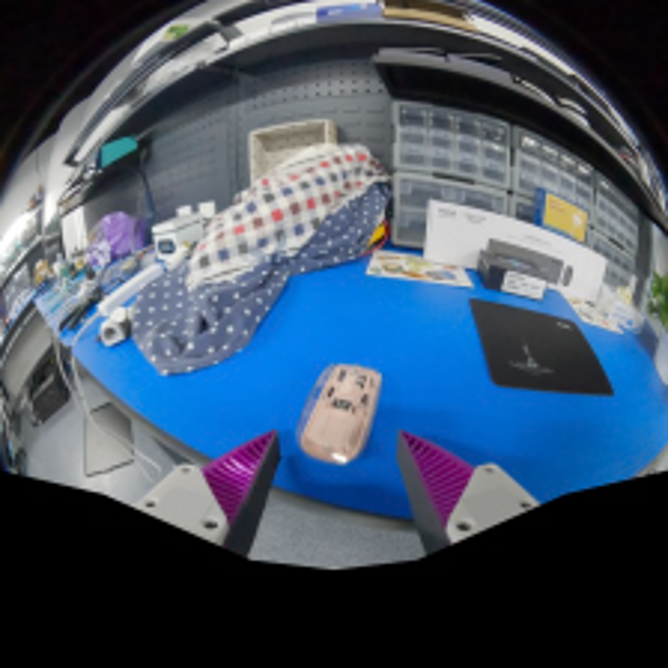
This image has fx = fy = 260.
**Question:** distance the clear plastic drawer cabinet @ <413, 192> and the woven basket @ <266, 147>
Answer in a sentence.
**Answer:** A straight line from the clear plastic drawer cabinet @ <413, 192> to the woven basket @ <266, 147> would be 0.505 meters long.

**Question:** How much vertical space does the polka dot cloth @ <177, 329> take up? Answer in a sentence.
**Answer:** The polka dot cloth @ <177, 329> stands 0.126 meters high.

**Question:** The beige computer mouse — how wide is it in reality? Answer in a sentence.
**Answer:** The width of the beige computer mouse is 0.058 meters.

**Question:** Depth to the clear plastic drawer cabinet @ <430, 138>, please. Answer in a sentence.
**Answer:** The clear plastic drawer cabinet @ <430, 138> is at a depth of 0.436 meters.

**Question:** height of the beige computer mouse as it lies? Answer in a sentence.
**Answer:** The beige computer mouse stands 0.019 meters high.

